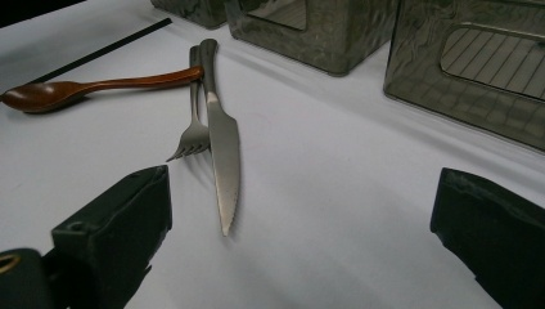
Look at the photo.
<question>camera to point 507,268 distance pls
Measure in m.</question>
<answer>0.064 m</answer>
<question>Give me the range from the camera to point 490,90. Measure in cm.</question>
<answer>16.1 cm</answer>
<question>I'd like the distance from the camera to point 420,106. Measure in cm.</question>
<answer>19.7 cm</answer>
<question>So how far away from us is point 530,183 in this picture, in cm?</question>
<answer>14.8 cm</answer>
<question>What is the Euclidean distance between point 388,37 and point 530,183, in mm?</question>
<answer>169 mm</answer>
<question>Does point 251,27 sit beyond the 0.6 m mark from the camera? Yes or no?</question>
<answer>no</answer>
